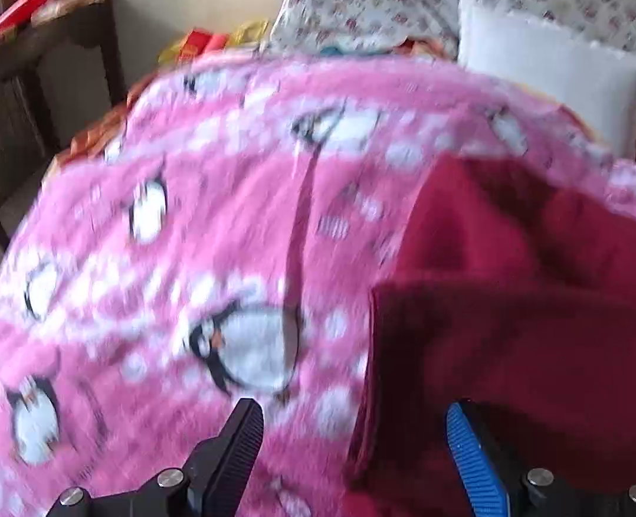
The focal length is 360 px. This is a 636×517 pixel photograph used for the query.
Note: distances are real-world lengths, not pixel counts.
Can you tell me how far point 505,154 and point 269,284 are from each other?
171 mm

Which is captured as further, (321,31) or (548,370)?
(321,31)

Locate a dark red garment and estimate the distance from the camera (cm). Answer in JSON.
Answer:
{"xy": [583, 362], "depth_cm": 9.6}

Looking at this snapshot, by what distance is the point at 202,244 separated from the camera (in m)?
0.169

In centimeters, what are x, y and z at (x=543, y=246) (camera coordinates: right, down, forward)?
(9.6, -0.8, 13.5)

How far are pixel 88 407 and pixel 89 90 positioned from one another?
182.6 cm

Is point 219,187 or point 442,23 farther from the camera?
point 442,23

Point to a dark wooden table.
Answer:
[5, 84]

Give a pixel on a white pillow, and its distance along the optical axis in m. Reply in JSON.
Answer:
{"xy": [553, 72], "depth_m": 0.463}

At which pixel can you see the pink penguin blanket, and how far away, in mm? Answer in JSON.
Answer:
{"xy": [170, 279], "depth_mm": 168}

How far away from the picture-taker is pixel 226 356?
14.7 cm

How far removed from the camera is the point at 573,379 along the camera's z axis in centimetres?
9.4

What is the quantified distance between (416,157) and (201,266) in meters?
0.121

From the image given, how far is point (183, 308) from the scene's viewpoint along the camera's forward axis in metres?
0.159

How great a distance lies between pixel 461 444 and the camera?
85mm

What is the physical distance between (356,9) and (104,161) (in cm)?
62.8

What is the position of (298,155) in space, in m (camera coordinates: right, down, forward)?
(-0.011, -0.055, 0.187)

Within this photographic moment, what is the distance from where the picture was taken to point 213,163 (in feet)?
0.639

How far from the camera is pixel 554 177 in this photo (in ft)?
0.711

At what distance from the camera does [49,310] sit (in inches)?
7.45

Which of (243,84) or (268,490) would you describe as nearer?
(268,490)
